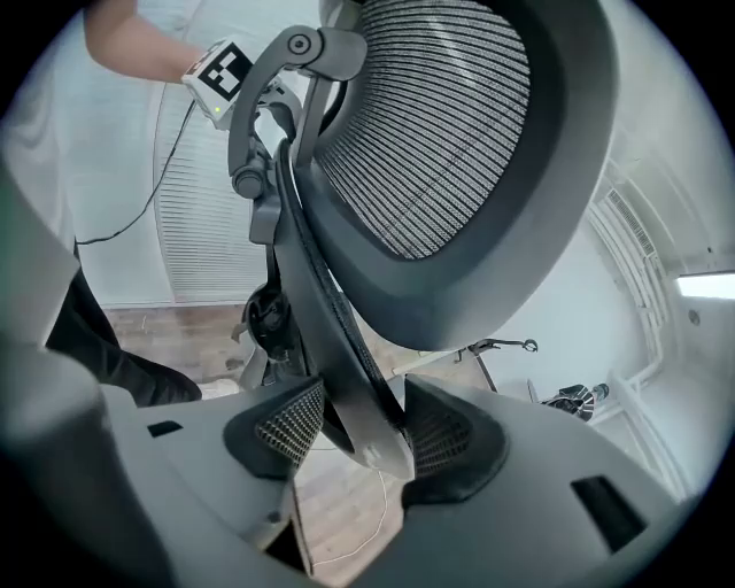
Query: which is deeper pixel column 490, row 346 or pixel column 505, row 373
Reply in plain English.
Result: Of pixel column 490, row 346 and pixel column 505, row 373, the camera is farther from pixel column 505, row 373.
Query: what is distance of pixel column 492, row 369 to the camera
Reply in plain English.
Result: Looking through the camera, pixel column 492, row 369 is about 2.40 meters away.
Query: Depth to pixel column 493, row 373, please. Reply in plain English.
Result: From where the picture was taken, pixel column 493, row 373 is about 2.38 meters away.
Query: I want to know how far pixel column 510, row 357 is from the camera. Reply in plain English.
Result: From where the picture was taken, pixel column 510, row 357 is about 2.21 meters away.
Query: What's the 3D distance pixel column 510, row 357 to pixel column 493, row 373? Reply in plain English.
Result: Pixel column 510, row 357 and pixel column 493, row 373 are 0.40 meters apart.
